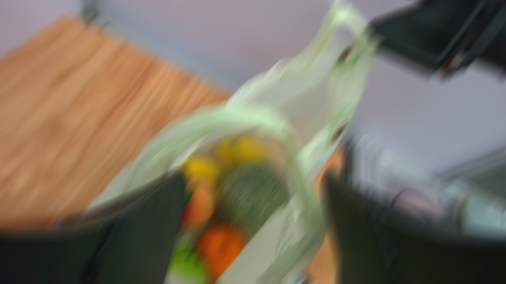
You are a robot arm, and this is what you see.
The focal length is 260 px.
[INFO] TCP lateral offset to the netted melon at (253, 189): Left by 0.3 centimetres.
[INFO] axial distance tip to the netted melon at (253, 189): 10.8 centimetres.
